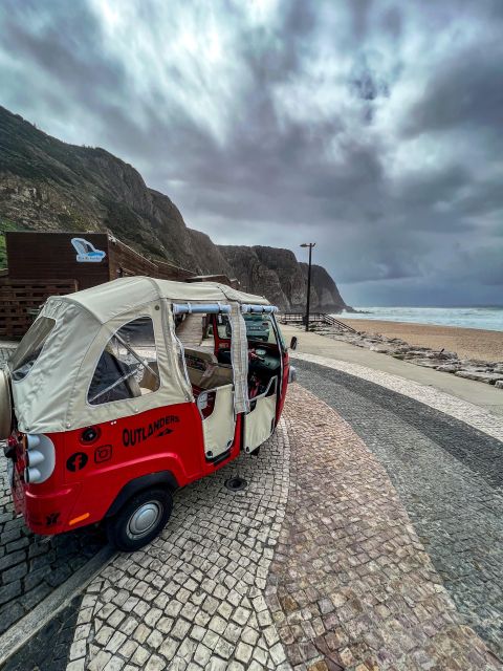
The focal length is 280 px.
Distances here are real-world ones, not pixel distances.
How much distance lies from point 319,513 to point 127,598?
215 centimetres

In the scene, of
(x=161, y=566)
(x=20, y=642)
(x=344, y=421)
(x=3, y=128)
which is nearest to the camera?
(x=20, y=642)

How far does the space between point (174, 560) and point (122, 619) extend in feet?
1.93

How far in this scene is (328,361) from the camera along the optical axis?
40.8 feet

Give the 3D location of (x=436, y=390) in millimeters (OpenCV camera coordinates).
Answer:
(5815, 1730, 8680)

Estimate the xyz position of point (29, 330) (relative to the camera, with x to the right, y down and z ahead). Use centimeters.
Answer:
(-251, -5, 313)

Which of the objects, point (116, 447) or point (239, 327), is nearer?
point (116, 447)

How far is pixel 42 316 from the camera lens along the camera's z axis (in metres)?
2.97

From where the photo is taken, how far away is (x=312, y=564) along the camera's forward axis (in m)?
2.69

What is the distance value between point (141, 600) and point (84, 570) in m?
0.67

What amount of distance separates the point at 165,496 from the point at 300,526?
1.57m

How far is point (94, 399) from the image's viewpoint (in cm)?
228

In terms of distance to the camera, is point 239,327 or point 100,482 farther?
point 239,327

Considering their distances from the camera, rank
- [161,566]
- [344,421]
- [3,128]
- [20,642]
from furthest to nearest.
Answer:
[3,128]
[344,421]
[161,566]
[20,642]

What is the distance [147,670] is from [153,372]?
2097 millimetres

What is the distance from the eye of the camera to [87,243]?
481 inches

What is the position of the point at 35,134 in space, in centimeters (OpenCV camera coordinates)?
(-4105, -3807, 5238)

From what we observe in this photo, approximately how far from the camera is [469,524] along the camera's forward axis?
336 centimetres

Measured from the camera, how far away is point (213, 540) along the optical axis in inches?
115

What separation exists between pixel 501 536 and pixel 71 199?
46.9 metres

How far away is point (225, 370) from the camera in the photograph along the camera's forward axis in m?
4.57

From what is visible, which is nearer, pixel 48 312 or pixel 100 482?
pixel 100 482

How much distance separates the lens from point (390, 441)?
5.37m
